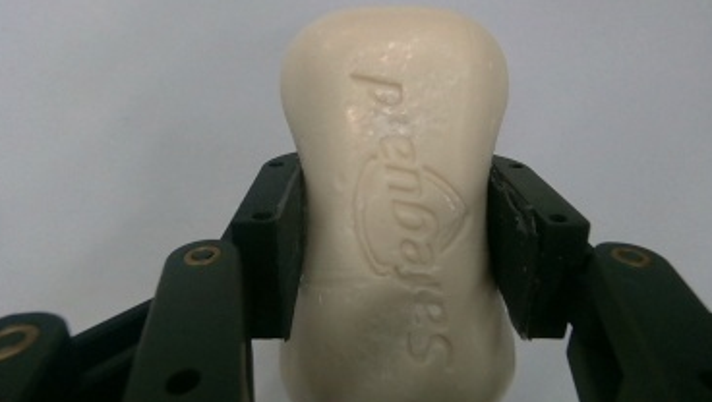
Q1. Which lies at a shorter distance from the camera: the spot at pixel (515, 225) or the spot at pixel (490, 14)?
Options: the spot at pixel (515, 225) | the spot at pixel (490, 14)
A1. the spot at pixel (515, 225)

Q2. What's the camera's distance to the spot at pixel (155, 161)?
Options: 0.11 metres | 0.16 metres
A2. 0.16 metres

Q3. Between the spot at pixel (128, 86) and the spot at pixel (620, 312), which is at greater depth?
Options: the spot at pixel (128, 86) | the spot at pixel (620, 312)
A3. the spot at pixel (128, 86)

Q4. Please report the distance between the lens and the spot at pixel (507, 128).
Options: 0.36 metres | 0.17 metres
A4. 0.17 metres

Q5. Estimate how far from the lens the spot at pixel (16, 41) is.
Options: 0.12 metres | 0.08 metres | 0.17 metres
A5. 0.17 metres

